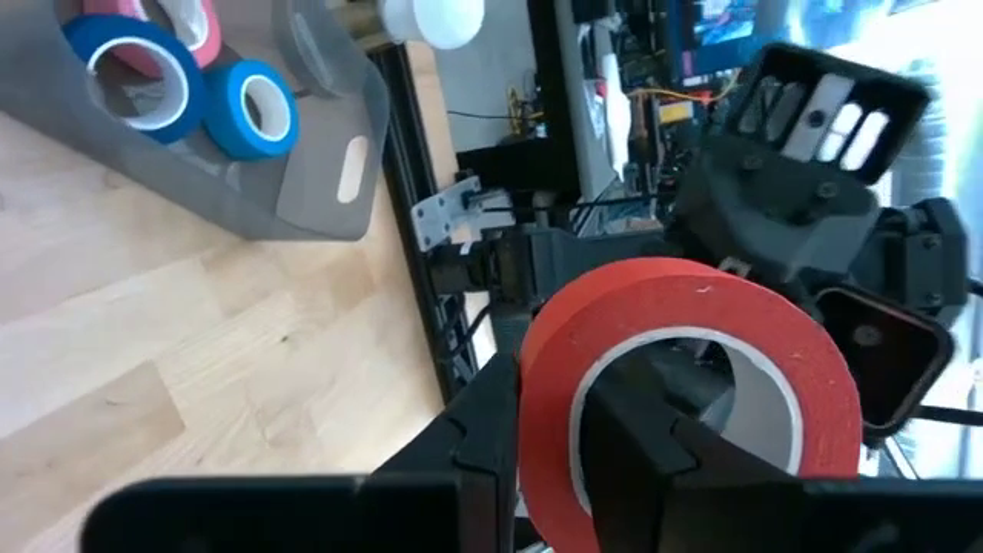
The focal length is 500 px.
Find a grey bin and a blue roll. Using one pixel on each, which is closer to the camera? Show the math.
Grey bin: at (340, 83), depth ≈ 38.6 cm
Blue roll: at (251, 140), depth ≈ 31.9 cm
Compare the depths: 31.9 < 38.6
Answer: blue roll
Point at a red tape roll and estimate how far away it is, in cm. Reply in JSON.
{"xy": [639, 301], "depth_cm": 8.7}
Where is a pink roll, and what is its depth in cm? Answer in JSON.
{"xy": [189, 23], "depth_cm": 28.5}
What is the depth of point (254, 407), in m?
0.34
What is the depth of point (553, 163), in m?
0.76
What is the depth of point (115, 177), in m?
0.27
